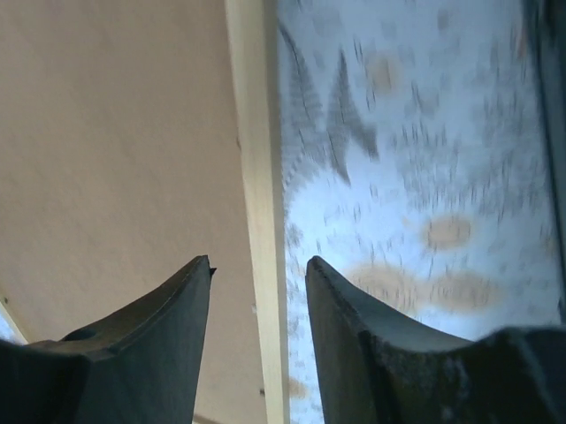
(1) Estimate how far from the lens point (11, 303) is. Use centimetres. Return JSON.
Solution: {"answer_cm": 40.2}
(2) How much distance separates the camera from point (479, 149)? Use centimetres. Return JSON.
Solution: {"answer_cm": 16.1}
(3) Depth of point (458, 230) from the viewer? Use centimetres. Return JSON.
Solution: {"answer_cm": 18.4}
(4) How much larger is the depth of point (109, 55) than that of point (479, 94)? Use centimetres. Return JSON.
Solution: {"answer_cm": 3.5}
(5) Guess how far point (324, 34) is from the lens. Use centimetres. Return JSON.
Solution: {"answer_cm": 15.6}
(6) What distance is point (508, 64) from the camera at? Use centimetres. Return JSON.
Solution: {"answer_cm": 14.1}
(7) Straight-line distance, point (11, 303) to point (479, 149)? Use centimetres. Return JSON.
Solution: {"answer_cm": 47.0}
